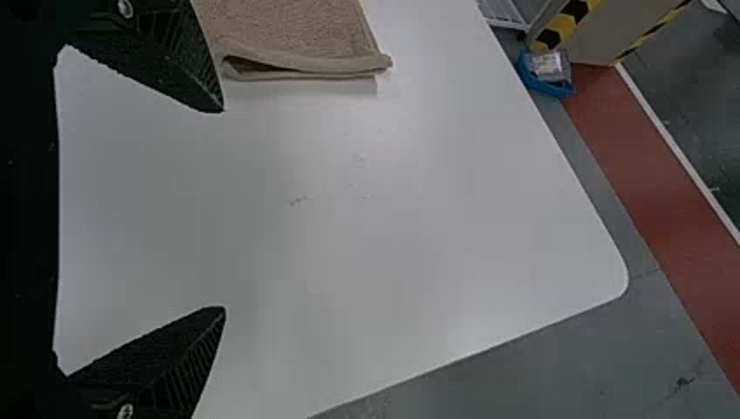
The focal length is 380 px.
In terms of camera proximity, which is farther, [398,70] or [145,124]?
[398,70]

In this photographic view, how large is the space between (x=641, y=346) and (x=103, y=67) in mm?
1864

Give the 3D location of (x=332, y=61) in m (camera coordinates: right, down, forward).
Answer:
(-0.040, -0.135, 0.350)

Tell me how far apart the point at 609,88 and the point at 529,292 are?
2.689m

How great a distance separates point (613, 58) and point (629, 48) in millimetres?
102

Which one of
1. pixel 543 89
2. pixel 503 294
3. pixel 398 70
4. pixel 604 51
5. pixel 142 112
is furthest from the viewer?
pixel 604 51

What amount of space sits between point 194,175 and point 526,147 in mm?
333

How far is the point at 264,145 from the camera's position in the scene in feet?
0.957

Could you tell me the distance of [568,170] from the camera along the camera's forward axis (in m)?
0.428

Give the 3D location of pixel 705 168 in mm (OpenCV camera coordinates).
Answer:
(2149, -257, 2443)

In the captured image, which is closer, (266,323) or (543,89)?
(266,323)

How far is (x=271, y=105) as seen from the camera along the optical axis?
1.022 feet

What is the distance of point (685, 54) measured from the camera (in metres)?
3.331

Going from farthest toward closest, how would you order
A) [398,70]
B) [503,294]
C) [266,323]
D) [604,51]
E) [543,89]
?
[604,51] → [543,89] → [398,70] → [503,294] → [266,323]

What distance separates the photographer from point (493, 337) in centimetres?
29.1

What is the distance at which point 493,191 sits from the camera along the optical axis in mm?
365

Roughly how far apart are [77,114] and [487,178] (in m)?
0.332

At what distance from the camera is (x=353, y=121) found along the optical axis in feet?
1.109

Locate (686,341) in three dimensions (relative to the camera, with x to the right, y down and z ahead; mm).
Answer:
(1331, 571, 1607)

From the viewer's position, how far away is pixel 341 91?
13.73 inches

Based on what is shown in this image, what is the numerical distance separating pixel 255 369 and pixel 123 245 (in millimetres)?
108

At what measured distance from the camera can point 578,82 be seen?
91.26 inches

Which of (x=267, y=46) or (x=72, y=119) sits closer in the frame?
(x=72, y=119)
